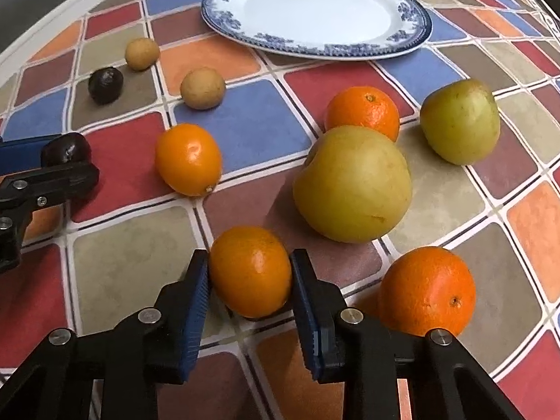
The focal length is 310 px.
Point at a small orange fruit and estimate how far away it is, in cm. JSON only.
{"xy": [249, 260], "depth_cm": 10.1}
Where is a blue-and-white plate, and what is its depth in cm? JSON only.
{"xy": [307, 11], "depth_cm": 25.0}
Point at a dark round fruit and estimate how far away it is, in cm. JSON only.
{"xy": [105, 85], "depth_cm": 18.9}
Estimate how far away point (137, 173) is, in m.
0.163
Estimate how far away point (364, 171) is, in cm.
10.4
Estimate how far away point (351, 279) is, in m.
0.123
